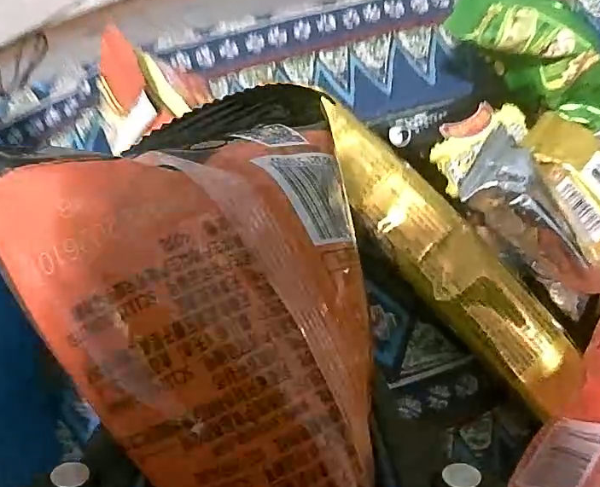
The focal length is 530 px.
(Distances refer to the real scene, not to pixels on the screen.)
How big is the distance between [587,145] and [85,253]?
0.738ft

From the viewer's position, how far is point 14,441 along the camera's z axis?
17.5cm

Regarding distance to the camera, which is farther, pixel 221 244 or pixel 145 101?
pixel 145 101

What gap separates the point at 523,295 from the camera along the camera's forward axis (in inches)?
7.74

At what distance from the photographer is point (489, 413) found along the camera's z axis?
219 mm

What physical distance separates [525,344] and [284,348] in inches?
5.84

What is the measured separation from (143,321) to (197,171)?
0.026 m

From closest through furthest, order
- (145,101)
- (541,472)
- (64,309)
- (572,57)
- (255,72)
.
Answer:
(64,309)
(541,472)
(145,101)
(572,57)
(255,72)

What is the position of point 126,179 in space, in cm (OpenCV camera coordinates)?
(-2.5, -0.9, 7.2)

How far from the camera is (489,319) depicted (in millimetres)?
196

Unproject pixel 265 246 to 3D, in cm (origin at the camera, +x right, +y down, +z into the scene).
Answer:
(-0.5, 0.0, 8.1)

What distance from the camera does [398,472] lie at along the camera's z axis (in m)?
0.080

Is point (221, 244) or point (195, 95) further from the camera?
point (195, 95)

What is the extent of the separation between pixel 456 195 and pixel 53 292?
19.8 centimetres

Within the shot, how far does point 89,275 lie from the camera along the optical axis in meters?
0.067

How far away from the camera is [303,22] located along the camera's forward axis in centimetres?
27.9

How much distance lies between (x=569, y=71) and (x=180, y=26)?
72.1 centimetres

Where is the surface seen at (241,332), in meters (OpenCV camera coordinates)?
(-0.008, 0.013, 0.074)

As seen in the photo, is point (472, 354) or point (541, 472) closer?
point (541, 472)

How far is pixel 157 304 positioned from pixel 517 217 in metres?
0.176

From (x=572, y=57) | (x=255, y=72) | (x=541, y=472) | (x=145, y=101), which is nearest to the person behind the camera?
(x=541, y=472)

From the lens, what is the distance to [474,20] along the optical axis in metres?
0.226

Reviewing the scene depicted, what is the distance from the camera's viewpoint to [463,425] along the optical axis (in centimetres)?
21.7
